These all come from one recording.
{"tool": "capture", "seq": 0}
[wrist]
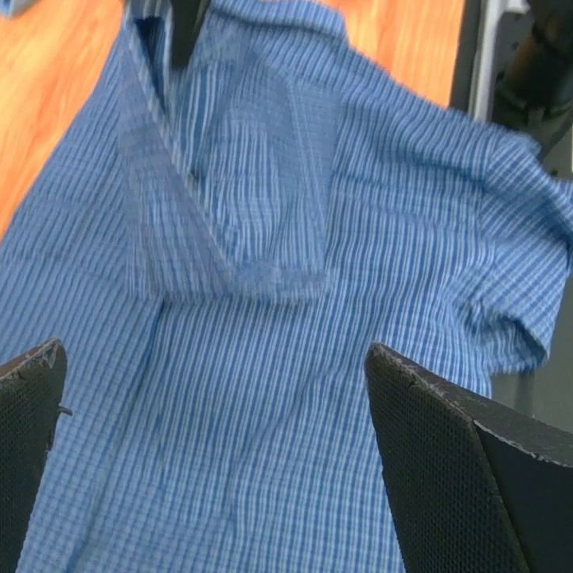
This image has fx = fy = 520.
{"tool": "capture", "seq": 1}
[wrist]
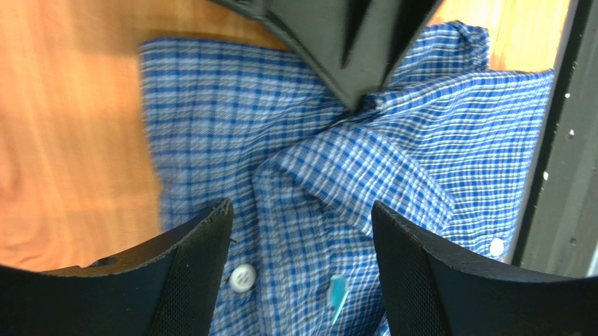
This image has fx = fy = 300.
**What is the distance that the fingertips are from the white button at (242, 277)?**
Approx. 5.7 centimetres

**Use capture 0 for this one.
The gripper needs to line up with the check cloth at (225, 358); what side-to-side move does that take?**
0.7 centimetres to the right

